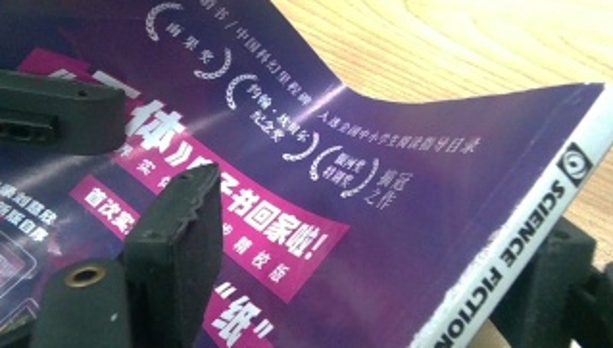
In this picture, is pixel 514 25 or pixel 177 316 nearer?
pixel 177 316

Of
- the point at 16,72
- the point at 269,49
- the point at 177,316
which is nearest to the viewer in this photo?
the point at 177,316

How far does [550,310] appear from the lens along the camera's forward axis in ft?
0.225

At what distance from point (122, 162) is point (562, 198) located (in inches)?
5.08

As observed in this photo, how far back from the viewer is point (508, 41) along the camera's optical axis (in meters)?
0.151

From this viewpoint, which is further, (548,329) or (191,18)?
(191,18)

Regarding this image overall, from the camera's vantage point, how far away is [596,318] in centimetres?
6.2

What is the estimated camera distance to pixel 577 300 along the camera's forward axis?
0.066 m

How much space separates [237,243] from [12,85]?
77 mm

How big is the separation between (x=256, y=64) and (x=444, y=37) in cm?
7.3

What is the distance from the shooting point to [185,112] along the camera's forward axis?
14.6 cm

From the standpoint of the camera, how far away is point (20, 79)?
11.8 centimetres

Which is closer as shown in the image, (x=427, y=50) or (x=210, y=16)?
(x=210, y=16)

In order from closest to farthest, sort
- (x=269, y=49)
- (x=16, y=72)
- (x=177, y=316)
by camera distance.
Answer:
(x=177, y=316) → (x=16, y=72) → (x=269, y=49)

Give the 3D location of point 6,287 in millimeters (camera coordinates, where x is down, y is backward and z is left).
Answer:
(35, -129, 94)

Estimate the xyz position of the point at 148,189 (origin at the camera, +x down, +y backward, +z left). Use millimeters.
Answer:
(5, -139, 53)

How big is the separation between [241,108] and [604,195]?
113 millimetres

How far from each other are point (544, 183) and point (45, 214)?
14.3cm

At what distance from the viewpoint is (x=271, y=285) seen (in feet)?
0.355

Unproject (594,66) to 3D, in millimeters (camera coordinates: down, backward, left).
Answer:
(-35, -136, -94)

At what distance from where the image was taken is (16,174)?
0.444 ft

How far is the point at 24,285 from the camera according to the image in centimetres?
12.9
